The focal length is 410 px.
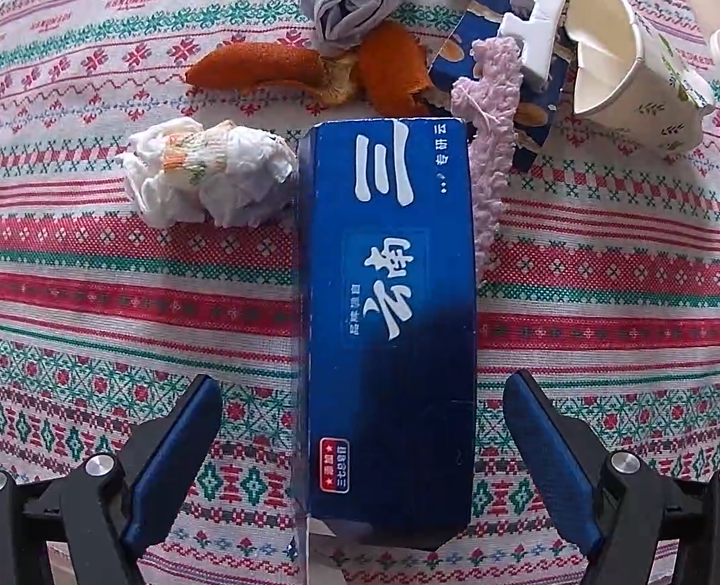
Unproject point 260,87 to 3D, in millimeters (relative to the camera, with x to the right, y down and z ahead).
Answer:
(-45, -92, 167)

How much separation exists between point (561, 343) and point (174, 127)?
0.171 m

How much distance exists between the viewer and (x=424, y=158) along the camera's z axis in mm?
99

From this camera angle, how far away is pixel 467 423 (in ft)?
0.296

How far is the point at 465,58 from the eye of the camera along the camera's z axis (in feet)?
0.484

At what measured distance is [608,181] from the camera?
0.530ft

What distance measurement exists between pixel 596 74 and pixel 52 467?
29.7cm

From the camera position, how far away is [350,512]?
9.0cm

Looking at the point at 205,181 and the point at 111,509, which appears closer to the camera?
the point at 111,509

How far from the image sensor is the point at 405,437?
91 mm

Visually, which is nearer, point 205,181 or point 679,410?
point 205,181

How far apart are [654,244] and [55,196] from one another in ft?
0.940

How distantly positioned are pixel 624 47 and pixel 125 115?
222 millimetres

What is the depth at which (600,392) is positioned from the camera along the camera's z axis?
150 mm

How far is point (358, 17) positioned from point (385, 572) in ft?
0.733

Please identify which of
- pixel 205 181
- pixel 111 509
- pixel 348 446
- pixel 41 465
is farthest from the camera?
pixel 41 465

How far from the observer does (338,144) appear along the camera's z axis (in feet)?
0.340

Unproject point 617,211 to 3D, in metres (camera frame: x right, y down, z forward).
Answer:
(0.117, -0.035, 0.159)

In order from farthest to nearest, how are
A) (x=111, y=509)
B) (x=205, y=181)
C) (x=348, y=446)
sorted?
(x=205, y=181) → (x=348, y=446) → (x=111, y=509)

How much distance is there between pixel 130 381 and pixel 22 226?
102mm

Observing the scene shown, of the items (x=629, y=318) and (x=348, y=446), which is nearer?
(x=348, y=446)

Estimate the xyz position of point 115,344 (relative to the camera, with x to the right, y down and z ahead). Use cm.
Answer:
(-10.3, 2.3, 15.3)

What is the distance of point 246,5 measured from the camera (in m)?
0.171
